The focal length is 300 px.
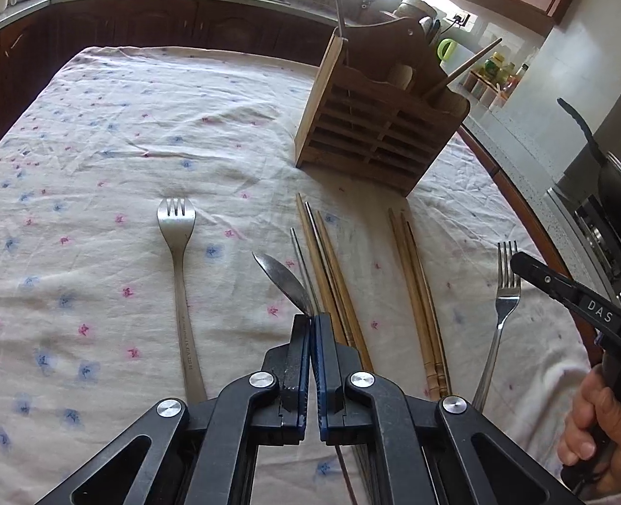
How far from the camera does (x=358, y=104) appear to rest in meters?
0.248

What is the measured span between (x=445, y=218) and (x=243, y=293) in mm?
271

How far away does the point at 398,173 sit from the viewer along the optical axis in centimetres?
31.7

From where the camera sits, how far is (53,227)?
162mm

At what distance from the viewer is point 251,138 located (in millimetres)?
304

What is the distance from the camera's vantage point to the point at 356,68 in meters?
0.267

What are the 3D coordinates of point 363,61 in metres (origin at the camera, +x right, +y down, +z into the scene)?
(0.056, -0.198, 0.262)

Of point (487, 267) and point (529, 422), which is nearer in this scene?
point (529, 422)

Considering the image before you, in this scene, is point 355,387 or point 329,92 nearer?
point 355,387

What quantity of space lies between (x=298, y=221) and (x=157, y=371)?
6.43 inches

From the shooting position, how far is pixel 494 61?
3.069 feet

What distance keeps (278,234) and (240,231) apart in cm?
3.0

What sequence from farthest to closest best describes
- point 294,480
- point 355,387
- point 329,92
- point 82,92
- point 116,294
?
1. point 82,92
2. point 329,92
3. point 116,294
4. point 294,480
5. point 355,387

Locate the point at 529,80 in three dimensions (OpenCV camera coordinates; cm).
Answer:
(73.2, -56.5, 67.2)

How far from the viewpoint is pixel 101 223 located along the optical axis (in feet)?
0.596

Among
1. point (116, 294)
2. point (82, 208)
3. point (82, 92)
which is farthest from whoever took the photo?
point (82, 92)

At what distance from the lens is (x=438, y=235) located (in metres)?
0.319

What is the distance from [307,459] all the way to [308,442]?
11 mm

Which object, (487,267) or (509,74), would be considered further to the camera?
(509,74)

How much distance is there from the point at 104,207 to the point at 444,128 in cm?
32.2

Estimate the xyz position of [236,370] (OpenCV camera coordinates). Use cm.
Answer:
(-4.3, 7.0, 16.3)

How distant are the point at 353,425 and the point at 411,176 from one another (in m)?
0.304

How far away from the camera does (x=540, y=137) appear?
67.3 centimetres
